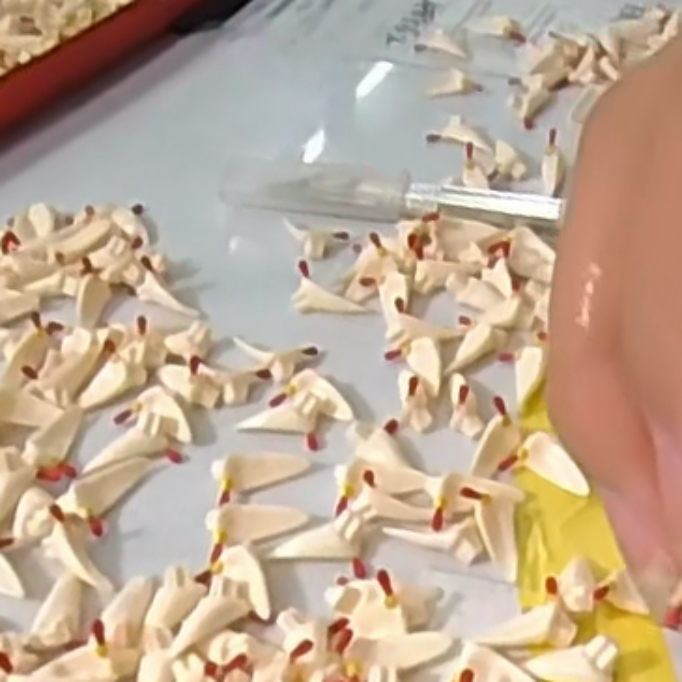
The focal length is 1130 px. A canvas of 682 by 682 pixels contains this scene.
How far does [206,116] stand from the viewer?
1.078 feet

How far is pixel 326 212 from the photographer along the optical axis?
0.264 m

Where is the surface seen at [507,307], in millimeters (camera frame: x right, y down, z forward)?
(34, -7, 227)

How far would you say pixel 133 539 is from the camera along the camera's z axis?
19.7 centimetres

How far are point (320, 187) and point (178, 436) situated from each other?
78 mm

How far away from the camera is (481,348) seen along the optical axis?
21.8cm

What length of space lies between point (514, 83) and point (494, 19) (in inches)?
1.54

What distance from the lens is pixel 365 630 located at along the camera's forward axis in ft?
0.554

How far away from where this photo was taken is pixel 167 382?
8.92 inches

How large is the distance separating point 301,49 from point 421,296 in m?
0.133

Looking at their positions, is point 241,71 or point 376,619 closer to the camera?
point 376,619

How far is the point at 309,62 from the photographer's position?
339mm

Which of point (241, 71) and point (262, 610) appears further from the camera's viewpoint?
point (241, 71)

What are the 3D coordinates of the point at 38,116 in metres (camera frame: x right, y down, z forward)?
(-0.078, -0.059, 0.316)

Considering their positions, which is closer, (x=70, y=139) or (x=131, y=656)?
(x=131, y=656)

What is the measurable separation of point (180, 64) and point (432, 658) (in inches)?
8.83

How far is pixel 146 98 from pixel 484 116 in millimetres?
97

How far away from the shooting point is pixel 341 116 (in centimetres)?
31.9

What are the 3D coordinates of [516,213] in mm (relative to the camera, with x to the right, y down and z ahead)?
(40, -29, 251)

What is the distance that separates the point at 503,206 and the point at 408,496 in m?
0.085

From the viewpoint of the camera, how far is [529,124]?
0.293m
